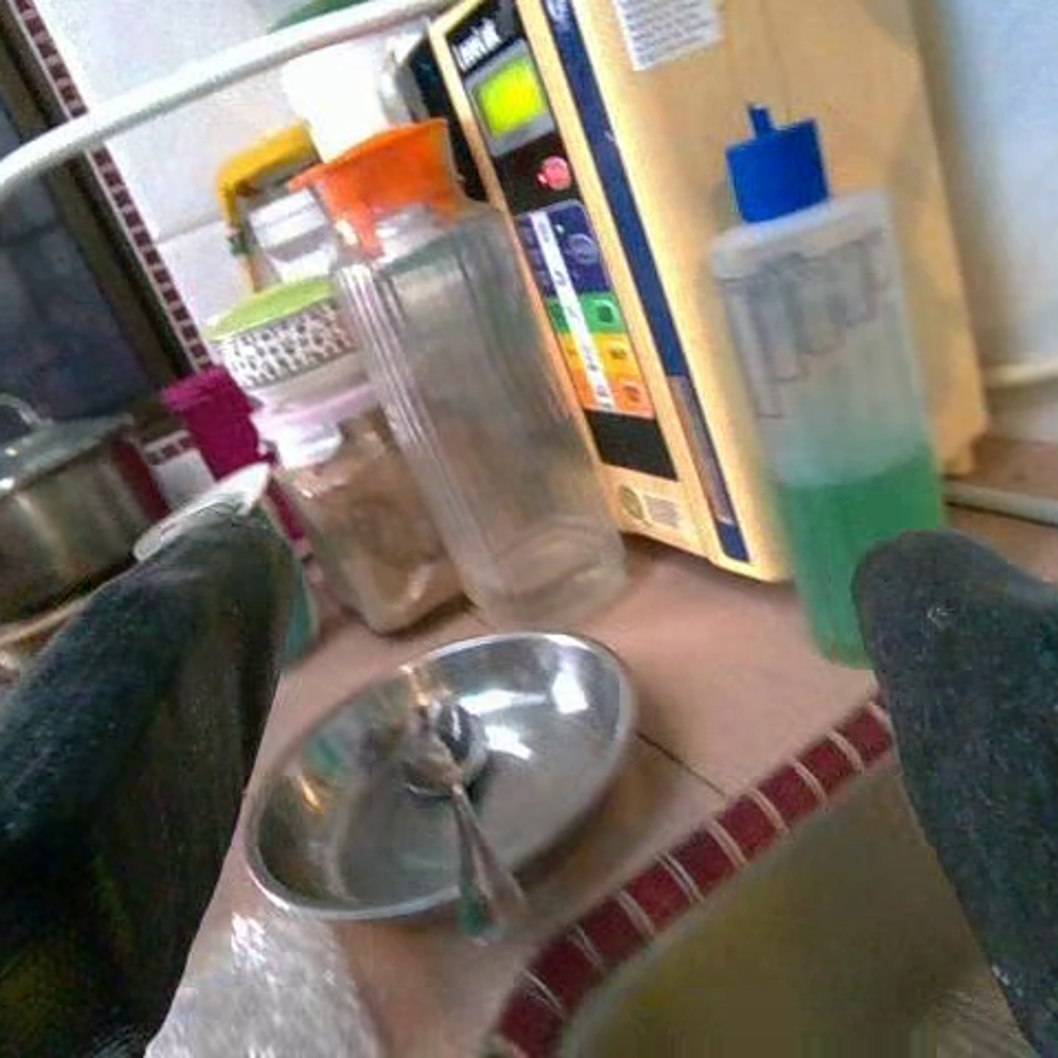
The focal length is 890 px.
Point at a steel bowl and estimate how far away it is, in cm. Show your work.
Position in the image: (344, 843)
Opposite edges: (254, 877), (628, 679)
Span in pixels = sqrt((628 - 254)^2 + (877 - 679)^2) = 423 px
True span ≈ 15.6 cm
Depth = focal length * true span / span in pixels = 890 * 15.6 / 423 = 32.8 cm
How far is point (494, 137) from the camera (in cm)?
40.3
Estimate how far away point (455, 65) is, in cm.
40.4
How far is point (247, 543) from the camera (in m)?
0.093
